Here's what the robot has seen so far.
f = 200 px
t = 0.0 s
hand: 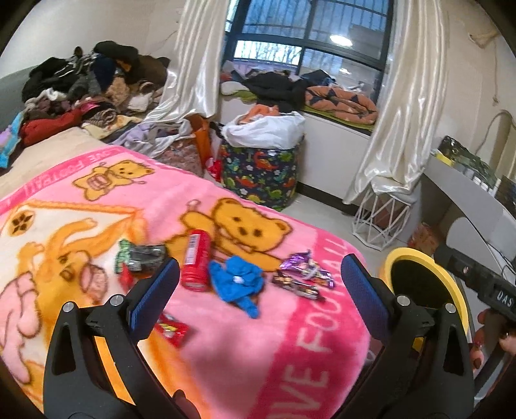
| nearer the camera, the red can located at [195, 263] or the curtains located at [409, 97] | The red can. |
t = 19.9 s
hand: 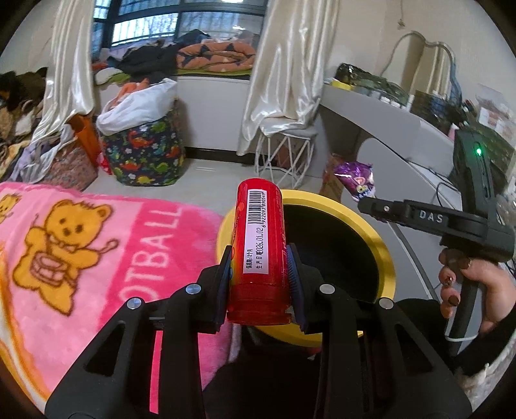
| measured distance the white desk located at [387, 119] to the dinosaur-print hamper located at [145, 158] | 1141 millimetres. |
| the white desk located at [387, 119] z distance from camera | 533 millimetres. |
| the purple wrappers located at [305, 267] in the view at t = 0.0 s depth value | 272 millimetres. |
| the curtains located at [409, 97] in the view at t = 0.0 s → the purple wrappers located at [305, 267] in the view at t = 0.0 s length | 1246 millimetres. |
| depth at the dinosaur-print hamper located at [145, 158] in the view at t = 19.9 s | 945 millimetres. |
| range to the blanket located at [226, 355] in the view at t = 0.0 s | 161 millimetres. |
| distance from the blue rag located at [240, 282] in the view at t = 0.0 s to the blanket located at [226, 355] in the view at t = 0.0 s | 93 millimetres. |
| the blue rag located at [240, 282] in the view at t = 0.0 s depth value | 231 millimetres. |
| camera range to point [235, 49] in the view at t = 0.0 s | 1910 millimetres. |
